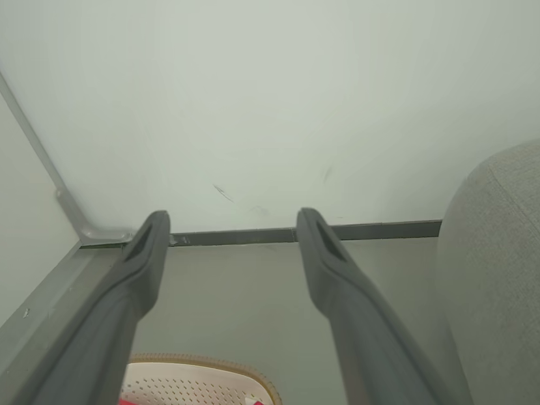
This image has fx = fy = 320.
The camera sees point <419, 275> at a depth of 720 millimetres.
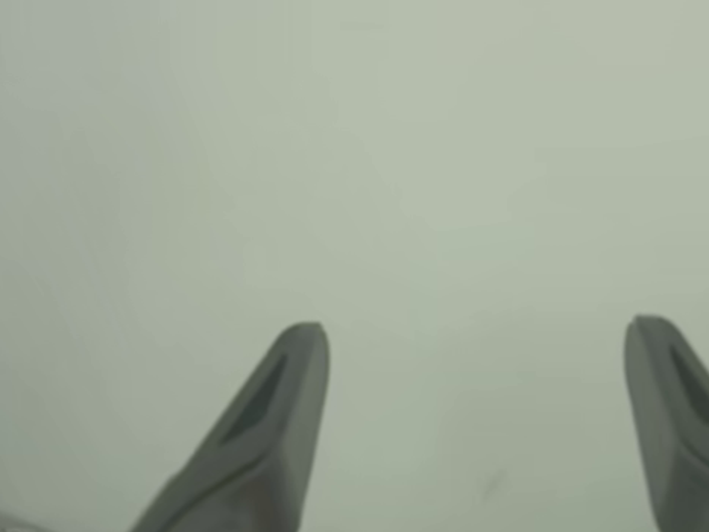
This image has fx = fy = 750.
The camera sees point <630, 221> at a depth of 567 millimetres.
